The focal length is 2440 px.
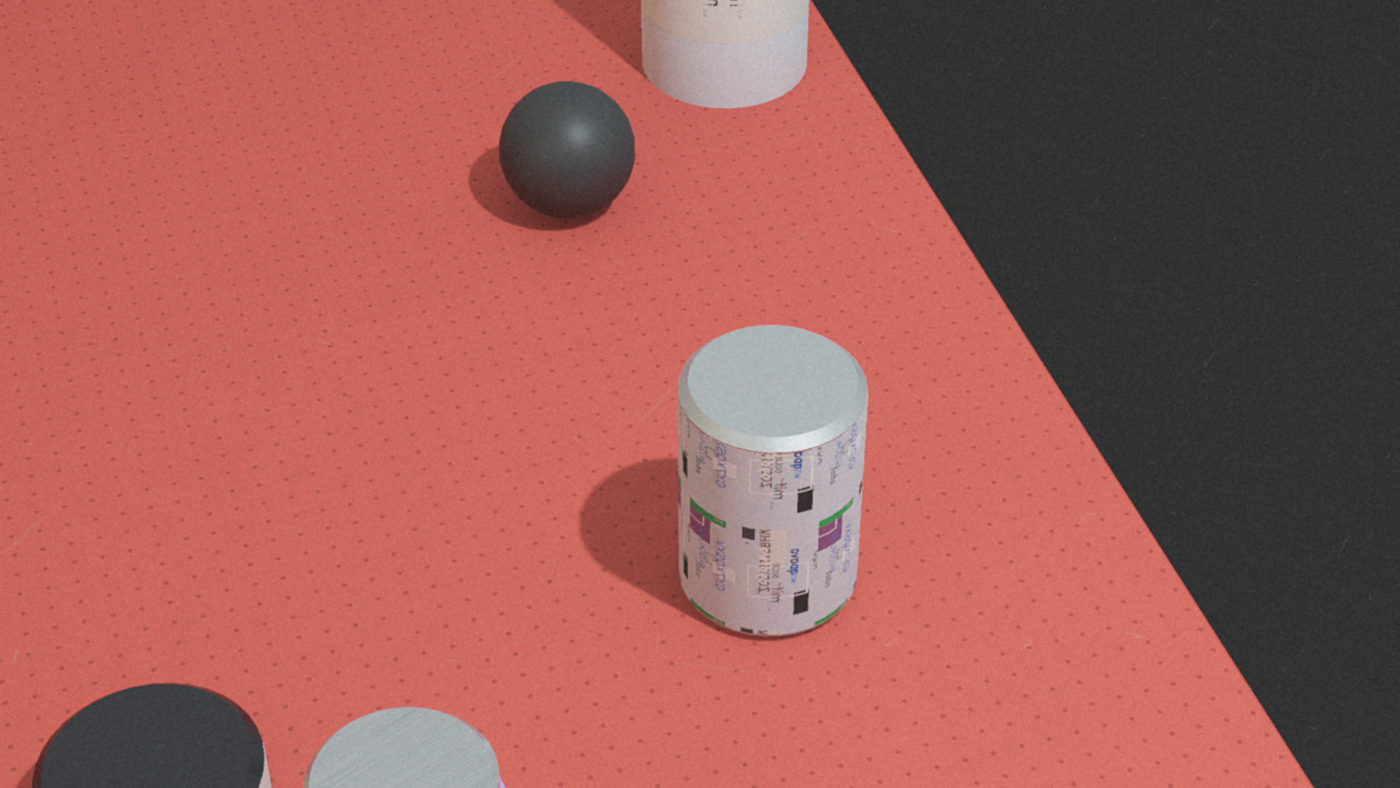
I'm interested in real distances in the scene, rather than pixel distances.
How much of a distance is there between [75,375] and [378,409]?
14.3cm

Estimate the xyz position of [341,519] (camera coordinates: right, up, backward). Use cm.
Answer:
(-15.4, -5.4, -104.4)

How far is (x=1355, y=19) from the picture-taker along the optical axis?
305.3cm

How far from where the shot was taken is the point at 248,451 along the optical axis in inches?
42.36

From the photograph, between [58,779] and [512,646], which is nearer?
[58,779]

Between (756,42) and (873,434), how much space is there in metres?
0.262

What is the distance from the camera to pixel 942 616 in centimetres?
100.2

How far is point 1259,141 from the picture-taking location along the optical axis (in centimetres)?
285.8

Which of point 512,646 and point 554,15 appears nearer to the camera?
point 512,646

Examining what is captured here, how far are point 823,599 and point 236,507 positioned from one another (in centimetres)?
26.0

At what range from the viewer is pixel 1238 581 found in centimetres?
232.5

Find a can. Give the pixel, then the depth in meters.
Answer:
[770, 478], 0.929 meters

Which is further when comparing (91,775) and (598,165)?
(598,165)

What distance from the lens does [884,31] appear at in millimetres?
3032

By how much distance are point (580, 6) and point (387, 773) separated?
684mm

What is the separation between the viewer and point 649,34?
1.271 metres

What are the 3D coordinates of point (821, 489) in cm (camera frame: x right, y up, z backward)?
(4.7, -3.7, -94.0)

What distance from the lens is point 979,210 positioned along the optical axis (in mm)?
2759
